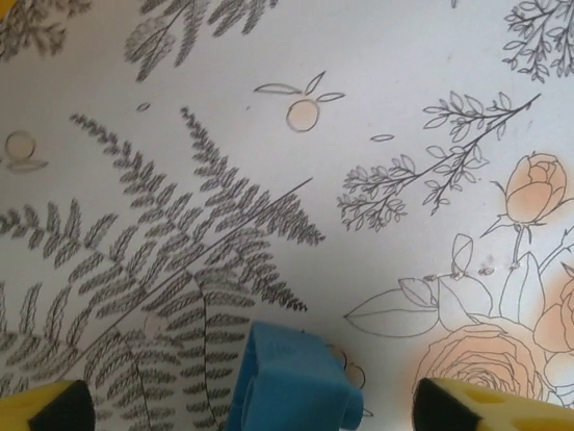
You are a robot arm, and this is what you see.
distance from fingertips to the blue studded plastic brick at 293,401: 1.5 centimeters.
